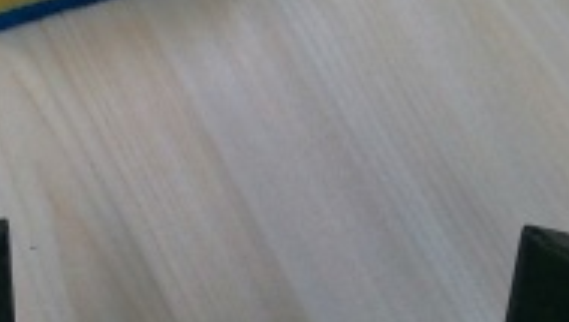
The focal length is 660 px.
From the lens, the surface at (432, 4) is about 17.6 cm away.
From the viewpoint of this photo, the surface at (320, 85) is 16.4 cm away.
Going straight from the surface at (13, 154) to the surface at (1, 130) covers 0.7 cm.
